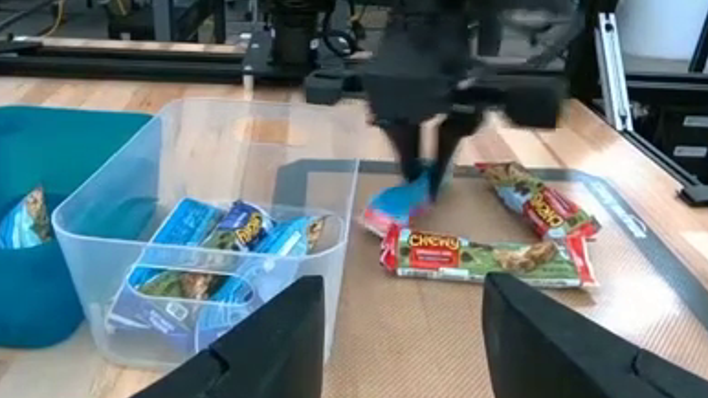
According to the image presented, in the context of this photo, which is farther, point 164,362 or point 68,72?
point 68,72

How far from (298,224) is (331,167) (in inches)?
6.44

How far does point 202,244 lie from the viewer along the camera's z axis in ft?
1.160

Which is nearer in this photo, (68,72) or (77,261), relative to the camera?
(77,261)

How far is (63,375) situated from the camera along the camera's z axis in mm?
294

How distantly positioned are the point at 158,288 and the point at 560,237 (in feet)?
0.920

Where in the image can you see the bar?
(404, 199)

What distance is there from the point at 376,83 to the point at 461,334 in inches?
6.25

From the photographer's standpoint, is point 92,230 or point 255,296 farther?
point 92,230

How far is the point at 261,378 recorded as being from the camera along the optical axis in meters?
0.067

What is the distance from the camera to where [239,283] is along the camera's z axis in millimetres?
273

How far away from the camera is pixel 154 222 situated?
422 mm

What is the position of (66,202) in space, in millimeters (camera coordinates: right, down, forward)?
(-135, 2, 277)

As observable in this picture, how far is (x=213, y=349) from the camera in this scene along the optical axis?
2.95 inches

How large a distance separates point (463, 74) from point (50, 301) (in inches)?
10.24

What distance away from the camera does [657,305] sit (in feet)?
1.258

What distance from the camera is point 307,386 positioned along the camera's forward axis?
0.085 m

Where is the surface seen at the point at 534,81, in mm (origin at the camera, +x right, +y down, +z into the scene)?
(119, -77, 390)
